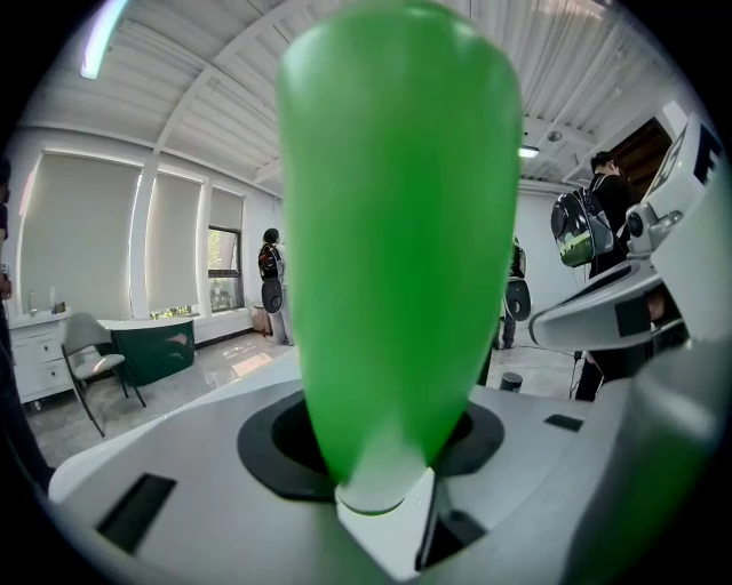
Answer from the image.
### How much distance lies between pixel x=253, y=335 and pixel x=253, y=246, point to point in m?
It comes to 1.60 meters.

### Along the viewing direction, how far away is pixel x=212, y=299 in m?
Its depth is about 2.28 meters.

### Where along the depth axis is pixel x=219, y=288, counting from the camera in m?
Its depth is about 2.41 meters.

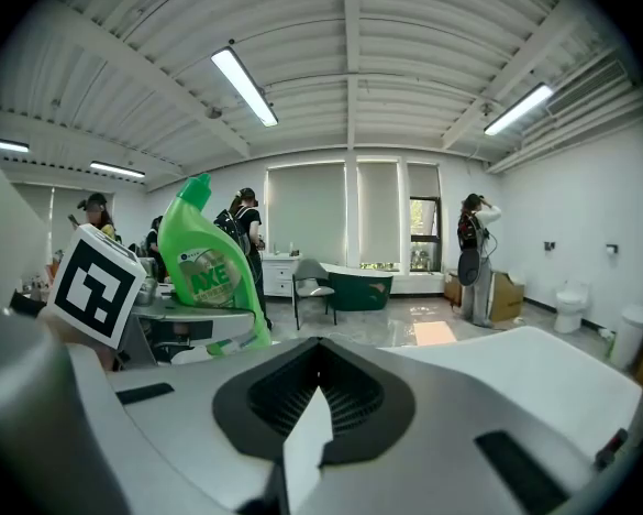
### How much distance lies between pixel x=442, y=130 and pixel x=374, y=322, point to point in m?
It comes to 3.13 meters.

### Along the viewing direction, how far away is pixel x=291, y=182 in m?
Its depth is about 3.00 meters.

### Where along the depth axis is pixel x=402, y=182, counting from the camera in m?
Its depth is about 2.60 meters.

